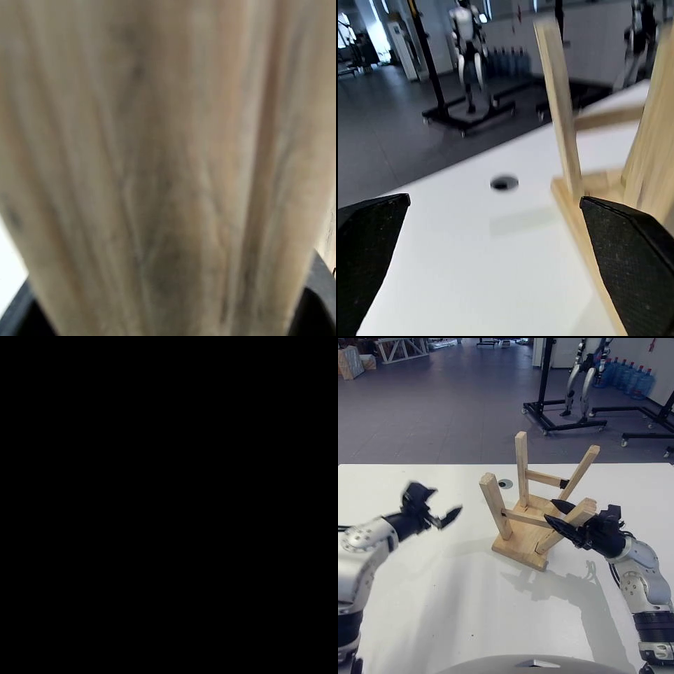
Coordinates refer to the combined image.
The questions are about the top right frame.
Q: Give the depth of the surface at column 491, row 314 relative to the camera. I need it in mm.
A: 225 millimeters
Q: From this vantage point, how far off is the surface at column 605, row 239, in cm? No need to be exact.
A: 8 centimeters
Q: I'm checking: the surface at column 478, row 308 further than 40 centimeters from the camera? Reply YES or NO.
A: NO
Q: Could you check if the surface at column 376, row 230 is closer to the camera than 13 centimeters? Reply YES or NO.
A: YES
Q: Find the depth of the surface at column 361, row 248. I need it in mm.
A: 63 millimeters
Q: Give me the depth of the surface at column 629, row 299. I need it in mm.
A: 63 millimeters
